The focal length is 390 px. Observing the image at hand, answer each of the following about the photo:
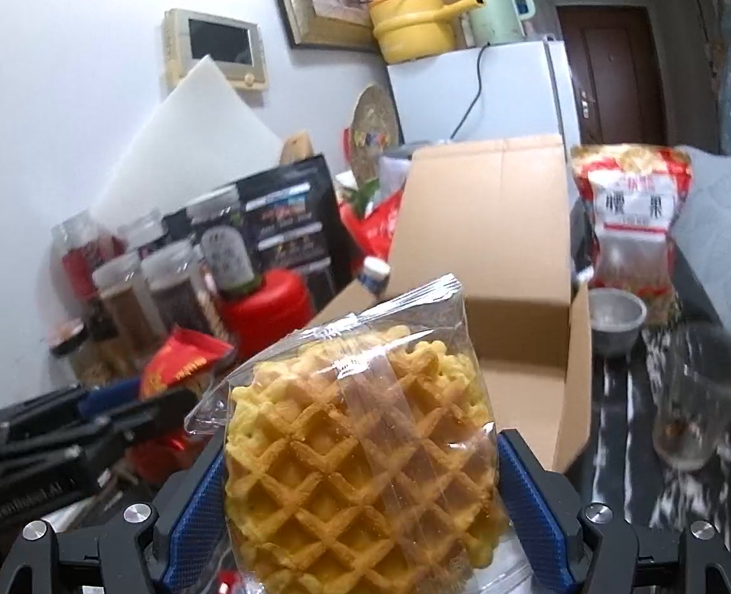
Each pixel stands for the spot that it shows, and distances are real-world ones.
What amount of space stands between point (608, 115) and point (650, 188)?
347.8 cm

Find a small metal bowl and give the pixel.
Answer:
(620, 318)

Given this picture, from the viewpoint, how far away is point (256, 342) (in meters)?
0.417

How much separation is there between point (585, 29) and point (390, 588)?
4047 millimetres

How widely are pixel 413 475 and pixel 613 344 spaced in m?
0.395

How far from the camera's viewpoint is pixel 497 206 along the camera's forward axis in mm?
465

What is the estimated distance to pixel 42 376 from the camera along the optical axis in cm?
35.9

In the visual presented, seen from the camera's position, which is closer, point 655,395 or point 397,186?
point 655,395

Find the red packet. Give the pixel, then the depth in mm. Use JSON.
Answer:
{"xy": [186, 365], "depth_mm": 172}

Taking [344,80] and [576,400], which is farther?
[344,80]

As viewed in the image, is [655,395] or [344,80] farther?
[344,80]

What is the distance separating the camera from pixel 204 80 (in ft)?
1.760

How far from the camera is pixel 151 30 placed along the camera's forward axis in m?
0.456

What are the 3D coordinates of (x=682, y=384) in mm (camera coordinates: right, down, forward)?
(246, 62, 226)

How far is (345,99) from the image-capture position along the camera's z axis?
3.180 feet

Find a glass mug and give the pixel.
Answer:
(696, 400)

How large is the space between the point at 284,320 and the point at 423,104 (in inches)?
34.03

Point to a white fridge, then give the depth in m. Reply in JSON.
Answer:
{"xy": [486, 94], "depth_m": 0.922}

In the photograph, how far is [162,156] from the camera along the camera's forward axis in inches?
19.48

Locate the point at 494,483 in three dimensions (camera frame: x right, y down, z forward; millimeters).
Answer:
(37, 53, 100)

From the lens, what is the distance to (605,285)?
455mm
